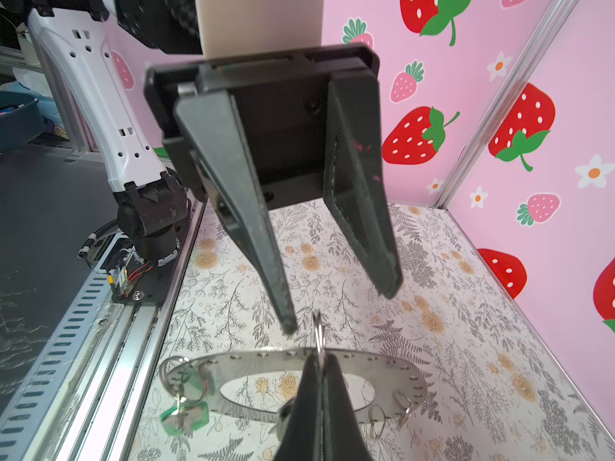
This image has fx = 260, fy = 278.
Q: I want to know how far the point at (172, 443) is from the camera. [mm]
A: Roughly 314 mm.
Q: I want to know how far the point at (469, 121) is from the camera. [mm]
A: Roughly 697 mm.
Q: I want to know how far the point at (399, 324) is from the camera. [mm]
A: Roughly 483 mm.
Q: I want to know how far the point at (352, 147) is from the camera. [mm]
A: Roughly 94 mm.
